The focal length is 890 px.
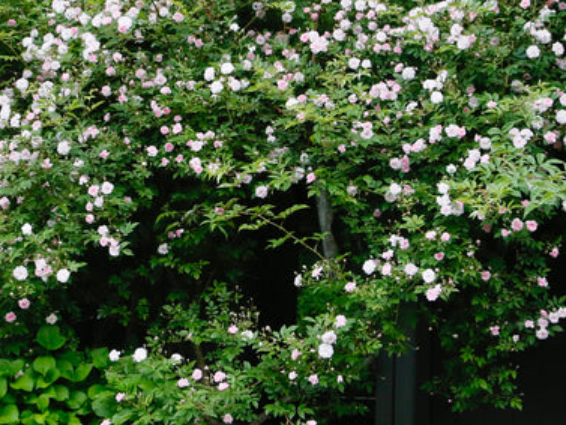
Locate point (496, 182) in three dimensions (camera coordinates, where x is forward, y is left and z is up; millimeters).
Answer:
(3151, -745, 110)

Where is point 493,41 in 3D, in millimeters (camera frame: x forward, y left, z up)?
(3641, -865, 706)

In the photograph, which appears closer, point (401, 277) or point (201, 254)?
point (401, 277)

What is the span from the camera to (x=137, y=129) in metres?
3.77

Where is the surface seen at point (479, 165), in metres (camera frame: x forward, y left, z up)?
(3.32, -0.73, 0.18)

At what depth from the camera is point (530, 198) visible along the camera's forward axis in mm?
3085

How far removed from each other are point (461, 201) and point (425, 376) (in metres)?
1.75

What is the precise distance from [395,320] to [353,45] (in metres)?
1.16

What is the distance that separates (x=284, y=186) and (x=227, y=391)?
811 mm

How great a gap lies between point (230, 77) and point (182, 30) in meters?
0.34

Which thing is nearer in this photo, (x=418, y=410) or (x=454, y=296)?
(x=454, y=296)

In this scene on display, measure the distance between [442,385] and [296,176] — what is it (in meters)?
1.24

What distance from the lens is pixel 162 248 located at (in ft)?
12.7

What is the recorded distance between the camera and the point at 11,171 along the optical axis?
3.56m

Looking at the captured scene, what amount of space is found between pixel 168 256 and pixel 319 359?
85 centimetres

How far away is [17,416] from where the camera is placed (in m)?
3.61

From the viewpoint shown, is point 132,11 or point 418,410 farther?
point 418,410

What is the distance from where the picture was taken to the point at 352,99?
3.49m

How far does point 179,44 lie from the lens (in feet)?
12.6

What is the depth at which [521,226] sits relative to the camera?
3.26 m

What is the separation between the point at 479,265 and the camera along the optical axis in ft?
12.1
